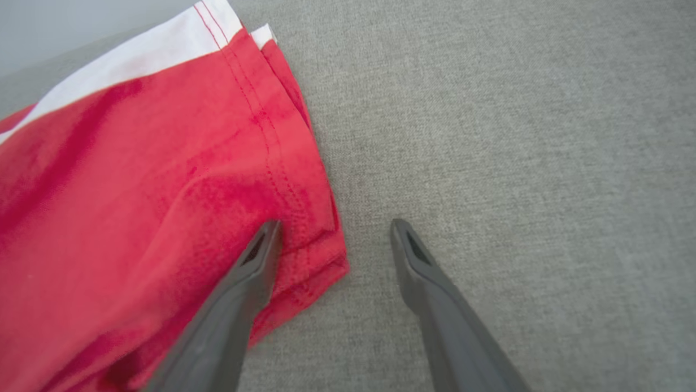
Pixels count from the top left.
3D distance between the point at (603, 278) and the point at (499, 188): 4cm.
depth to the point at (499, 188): 10cm.
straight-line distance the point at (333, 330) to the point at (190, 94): 13cm.
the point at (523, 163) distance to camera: 11cm.
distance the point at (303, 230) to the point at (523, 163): 9cm.
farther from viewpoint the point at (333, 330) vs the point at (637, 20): The point at (637, 20).
